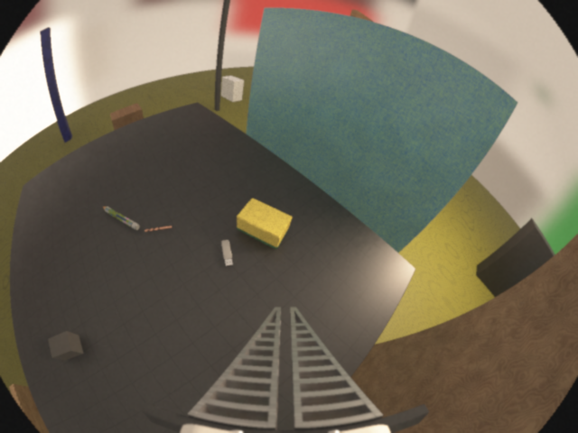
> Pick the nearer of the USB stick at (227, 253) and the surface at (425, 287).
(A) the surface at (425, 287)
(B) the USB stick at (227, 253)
(B) the USB stick at (227, 253)
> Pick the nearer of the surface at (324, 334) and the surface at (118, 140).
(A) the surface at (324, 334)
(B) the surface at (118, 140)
(A) the surface at (324, 334)
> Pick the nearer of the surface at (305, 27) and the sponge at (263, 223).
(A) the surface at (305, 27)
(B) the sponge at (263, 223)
(B) the sponge at (263, 223)
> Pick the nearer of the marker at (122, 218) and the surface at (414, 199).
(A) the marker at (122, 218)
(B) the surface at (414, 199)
(A) the marker at (122, 218)
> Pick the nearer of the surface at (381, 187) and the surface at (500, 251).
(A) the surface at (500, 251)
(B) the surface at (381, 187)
(B) the surface at (381, 187)
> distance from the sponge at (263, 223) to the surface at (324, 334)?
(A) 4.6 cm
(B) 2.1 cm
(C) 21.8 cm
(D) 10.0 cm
(C) 21.8 cm
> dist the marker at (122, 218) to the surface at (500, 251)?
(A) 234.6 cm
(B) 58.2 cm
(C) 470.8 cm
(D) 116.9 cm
(A) 234.6 cm
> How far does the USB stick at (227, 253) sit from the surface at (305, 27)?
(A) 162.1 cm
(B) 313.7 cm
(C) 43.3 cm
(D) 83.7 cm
(D) 83.7 cm
